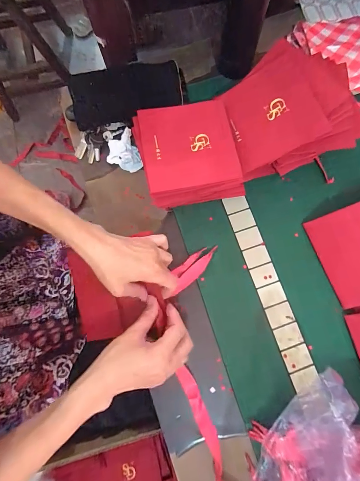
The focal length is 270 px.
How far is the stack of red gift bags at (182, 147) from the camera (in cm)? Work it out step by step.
Endpoints: (142, 161), (235, 144)
Real size ≈ 15.7 cm
Size in the image = sqrt((235 - 142)^2 + (161 - 144)^2) = 95 px
Depth = focal length * real size / size in the image = 270 * 15.7 / 95 = 44.6 cm
